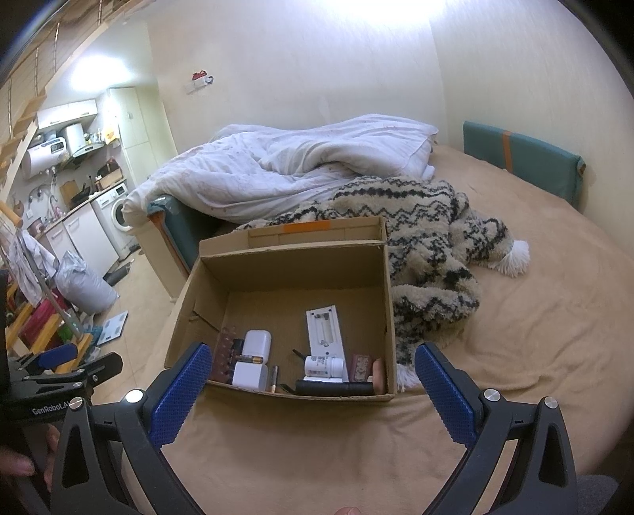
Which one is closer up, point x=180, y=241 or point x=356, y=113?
point x=180, y=241
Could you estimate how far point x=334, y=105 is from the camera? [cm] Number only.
140
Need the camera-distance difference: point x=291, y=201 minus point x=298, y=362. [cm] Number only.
35
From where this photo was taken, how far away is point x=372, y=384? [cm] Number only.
25
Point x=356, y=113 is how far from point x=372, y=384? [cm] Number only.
174
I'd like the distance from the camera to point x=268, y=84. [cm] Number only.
129
